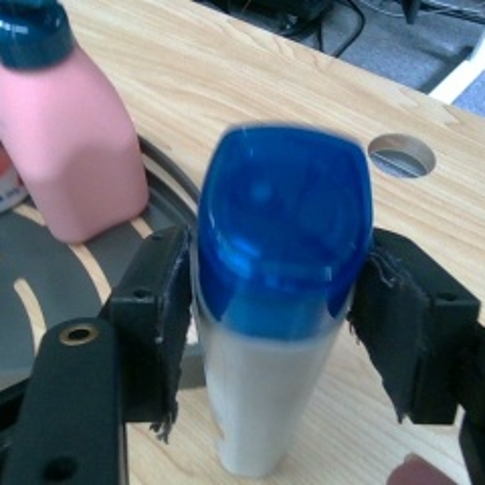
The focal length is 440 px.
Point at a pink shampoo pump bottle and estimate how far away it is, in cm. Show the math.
Pixel: (65, 128)
Edges: (2, 140), (112, 85)
Apparent size = sqrt((112 - 2)^2 + (140 - 85)^2) = 123 px
Actual size: about 6.1 cm
Depth = focal length * actual size / apparent size = 440 * 6.1 / 123 = 21.8 cm
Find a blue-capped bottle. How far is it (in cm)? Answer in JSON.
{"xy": [298, 292], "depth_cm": 7.9}
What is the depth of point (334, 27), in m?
1.667
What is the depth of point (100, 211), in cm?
26.0
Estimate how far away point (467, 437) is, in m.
0.069
